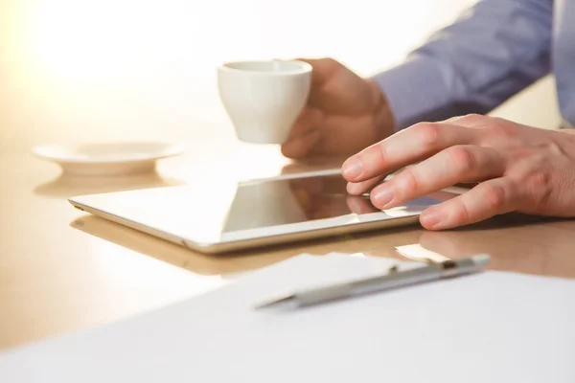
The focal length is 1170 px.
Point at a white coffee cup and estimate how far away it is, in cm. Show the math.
Pixel: (264, 97)
Opposite edges: (224, 107), (310, 84)
Apparent span = √((310 - 224)² + (107 - 84)²) = 89 px
Actual span ≈ 7.4 cm
Depth = focal length × actual span / apparent span = 1170 × 7.4 / 89 = 97.3 cm
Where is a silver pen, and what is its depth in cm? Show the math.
Pixel: (382, 282)
Opposite edges: (258, 307), (490, 258)
Apparent span = √((490 - 258)² + (307 - 258)²) = 237 px
Actual span ≈ 13.5 cm
Depth = focal length × actual span / apparent span = 1170 × 13.5 / 237 = 66.6 cm
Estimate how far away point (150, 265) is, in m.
0.719
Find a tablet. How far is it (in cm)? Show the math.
Pixel: (250, 211)
Opposite edges: (78, 208), (451, 196)
Apparent span = √((451 - 78)² + (208 - 196)²) = 373 px
Actual span ≈ 25.3 cm
Depth = focal length × actual span / apparent span = 1170 × 25.3 / 373 = 79.4 cm
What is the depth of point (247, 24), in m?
1.351
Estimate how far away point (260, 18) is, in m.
1.362
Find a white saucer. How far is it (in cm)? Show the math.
Pixel: (107, 157)
Opposite edges: (36, 155), (182, 151)
Apparent span = √((182 - 36)² + (155 - 151)²) = 146 px
Actual span ≈ 12.1 cm
Depth = focal length × actual span / apparent span = 1170 × 12.1 / 146 = 97.0 cm
